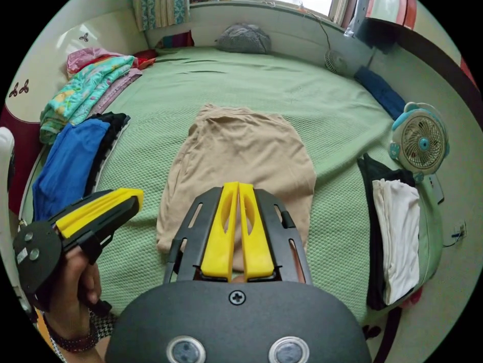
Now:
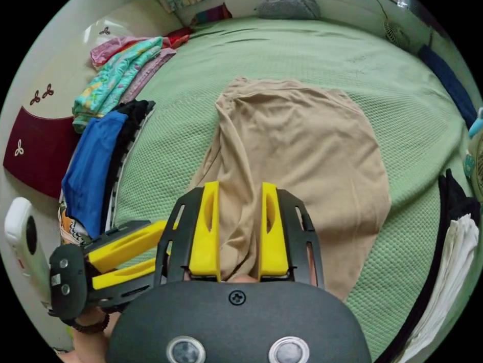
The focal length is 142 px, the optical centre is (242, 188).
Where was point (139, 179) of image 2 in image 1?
[122, 181]
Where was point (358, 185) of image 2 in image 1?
[293, 168]
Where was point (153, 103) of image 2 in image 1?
[128, 117]
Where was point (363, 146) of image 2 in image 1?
[293, 146]
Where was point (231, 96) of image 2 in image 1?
[203, 117]
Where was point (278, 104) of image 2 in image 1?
[237, 123]
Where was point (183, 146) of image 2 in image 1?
[166, 152]
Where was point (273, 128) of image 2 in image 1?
[235, 138]
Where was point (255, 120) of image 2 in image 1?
[222, 133]
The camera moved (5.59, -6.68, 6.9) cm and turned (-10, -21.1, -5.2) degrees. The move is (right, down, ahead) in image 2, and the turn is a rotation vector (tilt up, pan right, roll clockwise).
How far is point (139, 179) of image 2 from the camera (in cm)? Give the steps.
Same point in image 1: (122, 181)
Lens distortion: too large to triangulate
Depth by eye ≈ 24.4 cm
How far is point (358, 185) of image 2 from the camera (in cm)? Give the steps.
Same point in image 1: (293, 168)
Lens distortion: too large to triangulate
Depth by eye ≈ 14.4 cm
